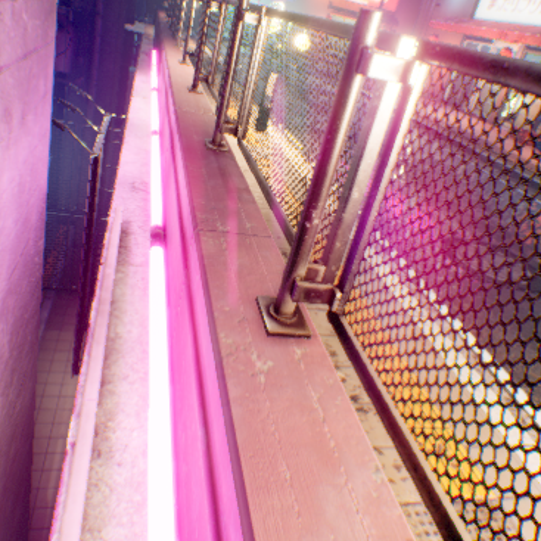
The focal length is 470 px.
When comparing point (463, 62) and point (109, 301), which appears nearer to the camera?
point (463, 62)

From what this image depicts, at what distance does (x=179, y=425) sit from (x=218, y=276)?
0.81 m

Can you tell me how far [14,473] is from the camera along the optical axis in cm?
498

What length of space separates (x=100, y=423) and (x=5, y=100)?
74.6 inches

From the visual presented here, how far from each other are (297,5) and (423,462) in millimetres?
34637

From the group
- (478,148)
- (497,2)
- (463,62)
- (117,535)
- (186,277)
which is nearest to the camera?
(463,62)

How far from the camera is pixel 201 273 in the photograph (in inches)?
93.2

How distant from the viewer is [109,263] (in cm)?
324

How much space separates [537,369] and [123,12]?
14.2 m

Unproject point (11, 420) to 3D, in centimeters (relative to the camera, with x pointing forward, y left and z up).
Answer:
(437, 234, -132)

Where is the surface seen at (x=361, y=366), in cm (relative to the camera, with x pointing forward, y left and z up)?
(180, -33, -34)

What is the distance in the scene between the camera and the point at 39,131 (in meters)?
3.68

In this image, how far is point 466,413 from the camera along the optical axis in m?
3.54

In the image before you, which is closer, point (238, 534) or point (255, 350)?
point (238, 534)

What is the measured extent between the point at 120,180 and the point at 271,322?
3.54 m

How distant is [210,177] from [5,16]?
165cm

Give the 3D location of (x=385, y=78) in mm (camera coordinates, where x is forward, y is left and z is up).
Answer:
(1576, -397, 670)

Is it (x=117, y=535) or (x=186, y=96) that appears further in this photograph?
(x=186, y=96)

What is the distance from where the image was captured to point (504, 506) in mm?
2951

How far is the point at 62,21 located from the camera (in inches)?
445

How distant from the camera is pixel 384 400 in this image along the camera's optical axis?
1.65m

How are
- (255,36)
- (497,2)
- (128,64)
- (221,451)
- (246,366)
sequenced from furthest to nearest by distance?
(128,64) > (497,2) > (255,36) > (246,366) > (221,451)

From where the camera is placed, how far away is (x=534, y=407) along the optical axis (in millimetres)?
1132
